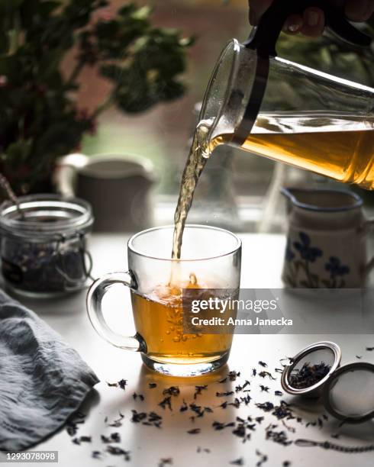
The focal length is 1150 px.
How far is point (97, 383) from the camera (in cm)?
81.5
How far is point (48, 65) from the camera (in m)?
1.08
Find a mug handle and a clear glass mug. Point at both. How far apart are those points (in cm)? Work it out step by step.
Mug handle: pixel (99, 317), depth ≈ 82.0 cm
Clear glass mug: pixel (166, 297), depth ≈ 80.5 cm
Gap across the image ≈ 5.0 cm
Depth gap = 82.0 - 80.5 = 1.5 cm
Total distance = √(gap across the image² + depth gap²) = √(5.0² + 1.5²) = 5.2 cm
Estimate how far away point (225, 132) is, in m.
0.78
